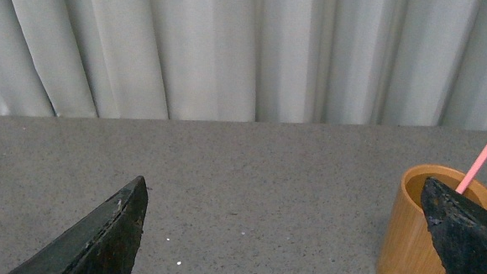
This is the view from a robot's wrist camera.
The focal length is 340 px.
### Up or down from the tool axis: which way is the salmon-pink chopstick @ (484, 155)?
down

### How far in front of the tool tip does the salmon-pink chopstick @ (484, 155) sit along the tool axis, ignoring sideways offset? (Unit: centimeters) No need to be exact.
17 centimeters

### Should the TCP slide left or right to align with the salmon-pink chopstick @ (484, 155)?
right

